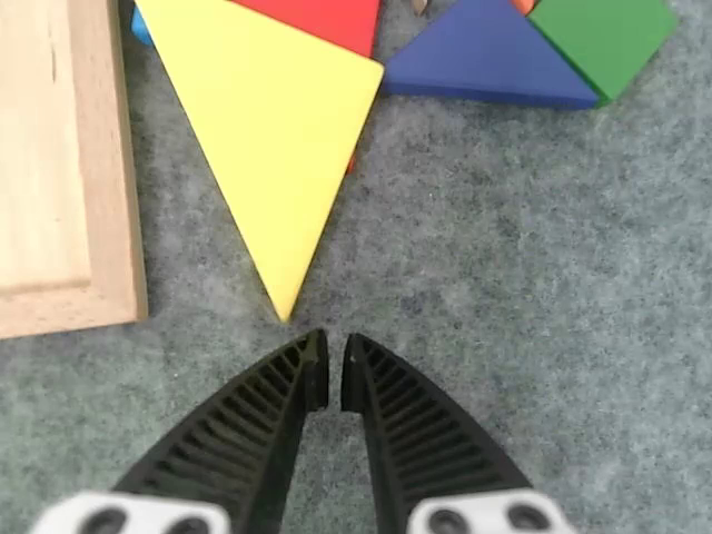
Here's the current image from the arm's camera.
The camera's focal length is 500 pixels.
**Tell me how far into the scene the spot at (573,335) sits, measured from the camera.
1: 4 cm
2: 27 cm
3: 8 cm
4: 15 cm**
4

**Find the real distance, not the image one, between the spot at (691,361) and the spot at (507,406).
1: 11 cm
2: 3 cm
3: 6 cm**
3

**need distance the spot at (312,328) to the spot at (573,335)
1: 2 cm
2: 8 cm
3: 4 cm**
2

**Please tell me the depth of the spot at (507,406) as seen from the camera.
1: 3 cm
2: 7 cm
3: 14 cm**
3

